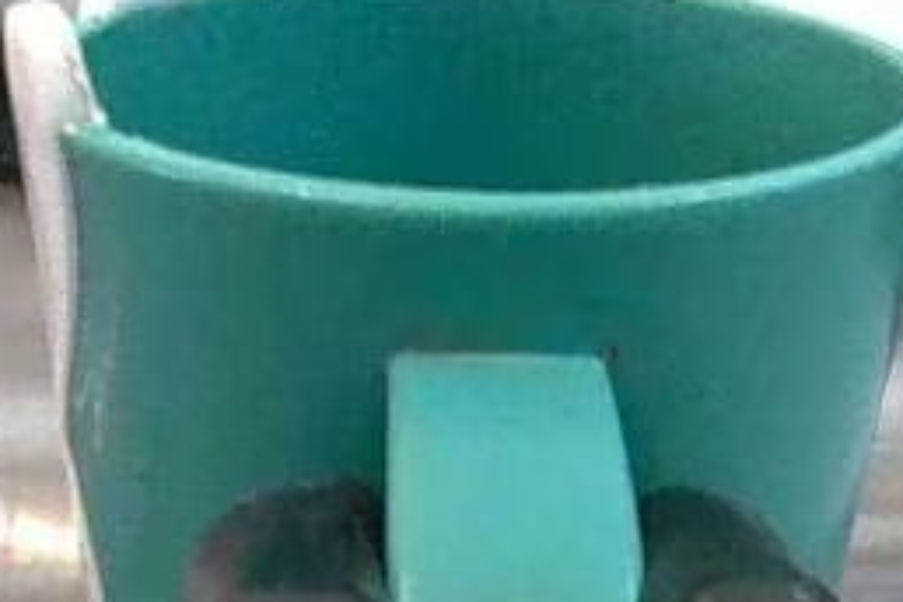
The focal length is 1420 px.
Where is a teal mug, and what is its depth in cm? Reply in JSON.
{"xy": [516, 253], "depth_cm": 9.1}
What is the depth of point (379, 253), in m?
0.09
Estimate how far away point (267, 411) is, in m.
0.10
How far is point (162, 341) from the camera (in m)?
0.10
